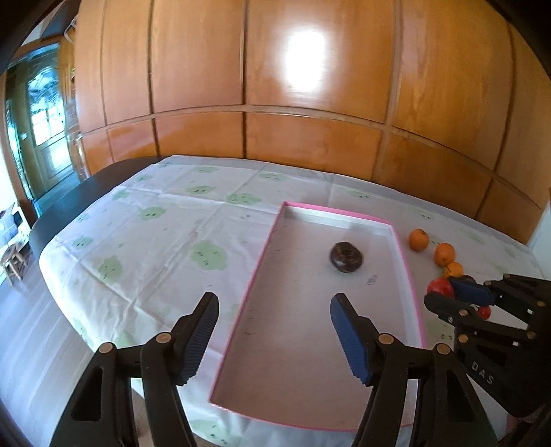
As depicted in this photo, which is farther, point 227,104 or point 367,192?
point 227,104

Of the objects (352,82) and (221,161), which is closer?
(352,82)

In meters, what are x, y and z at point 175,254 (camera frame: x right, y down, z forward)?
(-0.146, 0.023, 0.288)

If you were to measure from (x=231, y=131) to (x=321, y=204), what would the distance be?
1.234 ft

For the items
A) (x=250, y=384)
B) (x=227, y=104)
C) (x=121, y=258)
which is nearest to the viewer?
(x=250, y=384)

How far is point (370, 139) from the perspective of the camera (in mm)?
466

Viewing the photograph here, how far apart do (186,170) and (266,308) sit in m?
0.482

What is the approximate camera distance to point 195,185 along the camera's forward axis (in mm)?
457

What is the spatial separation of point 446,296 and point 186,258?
0.308 metres

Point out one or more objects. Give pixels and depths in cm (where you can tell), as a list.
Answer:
- doorway [45, 127]
- wood-panelled wall [275, 86]: 45.0 cm
- table [144, 220]: 35.7 cm
- shallow pink-rimmed tray [406, 264]
- red fruit [440, 286]: 14.0 cm

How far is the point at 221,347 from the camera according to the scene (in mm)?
190

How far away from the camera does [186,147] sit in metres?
0.648

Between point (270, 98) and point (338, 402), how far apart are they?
0.628 metres

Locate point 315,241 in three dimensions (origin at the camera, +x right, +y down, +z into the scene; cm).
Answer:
(6.2, 0.4, 31.3)

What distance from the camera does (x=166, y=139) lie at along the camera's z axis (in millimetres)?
649

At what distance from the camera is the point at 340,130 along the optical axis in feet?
1.567

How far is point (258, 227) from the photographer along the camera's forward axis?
341 millimetres

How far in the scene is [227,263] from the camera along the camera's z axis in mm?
281
